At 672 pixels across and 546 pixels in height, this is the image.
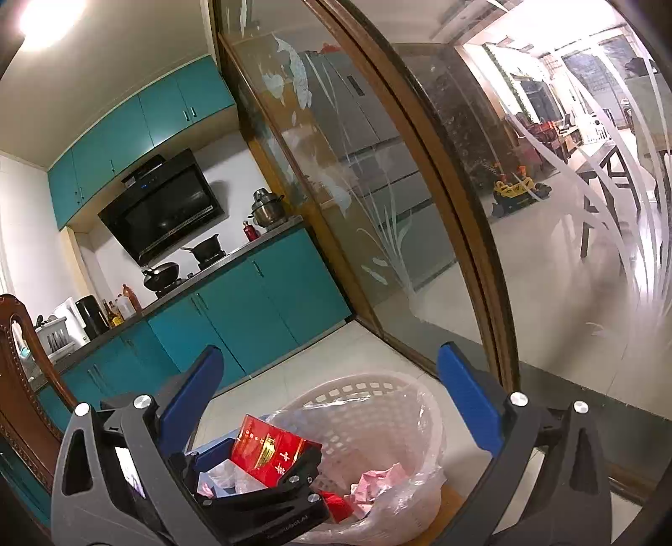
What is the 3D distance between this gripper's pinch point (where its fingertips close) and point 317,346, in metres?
1.619

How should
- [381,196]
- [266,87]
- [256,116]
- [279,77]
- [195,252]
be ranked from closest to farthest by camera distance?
[381,196], [279,77], [266,87], [256,116], [195,252]

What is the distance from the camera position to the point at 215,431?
1.188m

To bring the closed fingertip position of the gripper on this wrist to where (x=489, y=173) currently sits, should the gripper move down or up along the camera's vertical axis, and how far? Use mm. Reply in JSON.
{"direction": "up", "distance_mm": 187}

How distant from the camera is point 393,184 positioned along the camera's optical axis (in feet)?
1.819

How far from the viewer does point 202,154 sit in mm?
1885

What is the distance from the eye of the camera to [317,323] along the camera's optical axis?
5.645ft

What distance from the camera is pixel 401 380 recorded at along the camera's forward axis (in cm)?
32.3

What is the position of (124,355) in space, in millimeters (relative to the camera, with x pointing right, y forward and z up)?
(-1115, 994, -446)

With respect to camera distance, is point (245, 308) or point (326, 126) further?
point (245, 308)

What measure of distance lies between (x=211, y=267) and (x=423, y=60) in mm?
1543

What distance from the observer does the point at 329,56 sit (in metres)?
0.442

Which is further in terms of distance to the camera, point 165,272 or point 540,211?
point 165,272

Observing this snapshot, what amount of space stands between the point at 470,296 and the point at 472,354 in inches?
8.92

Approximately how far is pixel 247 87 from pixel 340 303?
4.893 ft

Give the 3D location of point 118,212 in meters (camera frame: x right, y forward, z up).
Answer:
(-1.623, 1.413, 0.455)

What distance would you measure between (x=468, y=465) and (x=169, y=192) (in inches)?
87.65

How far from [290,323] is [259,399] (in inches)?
21.30

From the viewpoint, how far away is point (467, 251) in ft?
1.383

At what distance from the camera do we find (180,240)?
1875mm

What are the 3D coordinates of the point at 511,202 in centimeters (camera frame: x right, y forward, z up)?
(27.0, 31.4, 10.6)

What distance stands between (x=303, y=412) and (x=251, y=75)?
1.404m

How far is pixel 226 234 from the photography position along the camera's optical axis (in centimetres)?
198.6

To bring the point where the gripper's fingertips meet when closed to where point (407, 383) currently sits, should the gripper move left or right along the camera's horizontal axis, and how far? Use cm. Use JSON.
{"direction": "right", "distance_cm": 9.7}

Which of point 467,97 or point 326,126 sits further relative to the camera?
point 326,126

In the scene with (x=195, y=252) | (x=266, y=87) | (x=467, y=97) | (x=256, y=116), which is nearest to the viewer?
(x=467, y=97)

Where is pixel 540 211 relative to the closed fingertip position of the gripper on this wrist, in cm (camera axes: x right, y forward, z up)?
(29.6, 14.5, 12.3)
